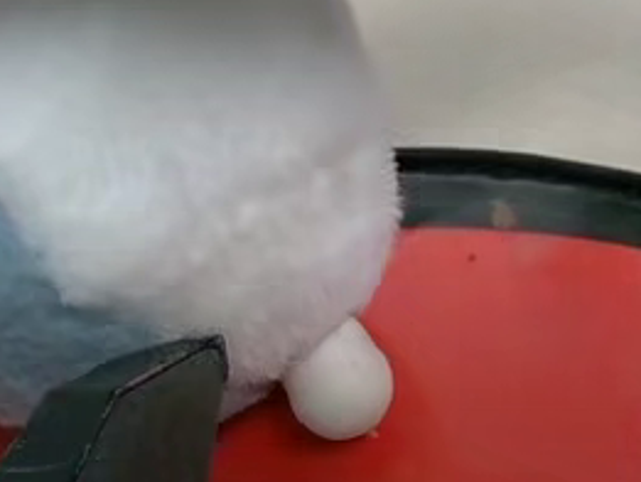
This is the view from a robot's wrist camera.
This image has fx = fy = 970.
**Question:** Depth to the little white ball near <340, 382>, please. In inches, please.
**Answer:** approx. 5.0in

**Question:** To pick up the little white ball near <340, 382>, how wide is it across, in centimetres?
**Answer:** approx. 1.4cm

